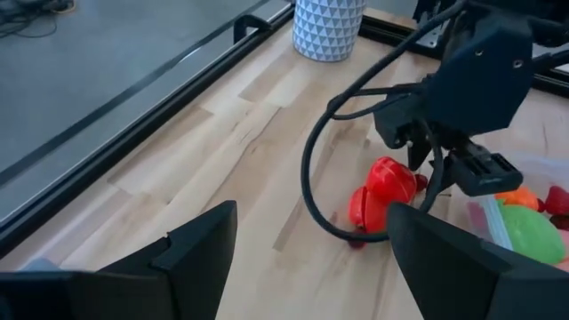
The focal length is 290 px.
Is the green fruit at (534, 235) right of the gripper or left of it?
right
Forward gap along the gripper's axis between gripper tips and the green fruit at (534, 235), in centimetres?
about 14.2 centimetres
